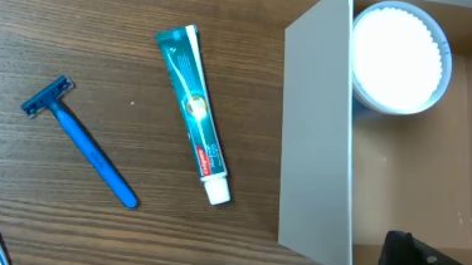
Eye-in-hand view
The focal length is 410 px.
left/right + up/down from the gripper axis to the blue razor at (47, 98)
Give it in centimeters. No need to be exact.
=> Left: 10 centimeters and down: 6 centimeters
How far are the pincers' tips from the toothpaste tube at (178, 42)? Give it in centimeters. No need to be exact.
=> 25 centimeters
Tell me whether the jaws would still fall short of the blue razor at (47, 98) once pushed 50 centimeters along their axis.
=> Nope
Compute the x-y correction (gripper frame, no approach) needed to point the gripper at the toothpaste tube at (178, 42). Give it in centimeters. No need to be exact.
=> Left: 1 centimeter / down: 3 centimeters
